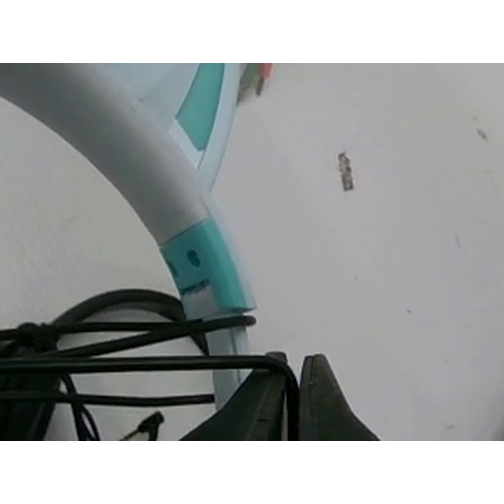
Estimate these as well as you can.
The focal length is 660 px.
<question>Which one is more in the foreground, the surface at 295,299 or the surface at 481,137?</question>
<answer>surface at 295,299</answer>
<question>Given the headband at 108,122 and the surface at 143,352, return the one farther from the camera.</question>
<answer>surface at 143,352</answer>
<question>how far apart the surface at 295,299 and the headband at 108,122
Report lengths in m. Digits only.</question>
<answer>0.310</answer>
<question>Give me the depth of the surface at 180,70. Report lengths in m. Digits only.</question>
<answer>0.155</answer>
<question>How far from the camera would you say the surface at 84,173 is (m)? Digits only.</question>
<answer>0.404</answer>
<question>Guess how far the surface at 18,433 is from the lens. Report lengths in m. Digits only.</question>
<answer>0.295</answer>
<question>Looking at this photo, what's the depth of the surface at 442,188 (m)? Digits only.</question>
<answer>0.536</answer>
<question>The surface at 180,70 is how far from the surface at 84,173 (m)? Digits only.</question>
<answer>0.262</answer>
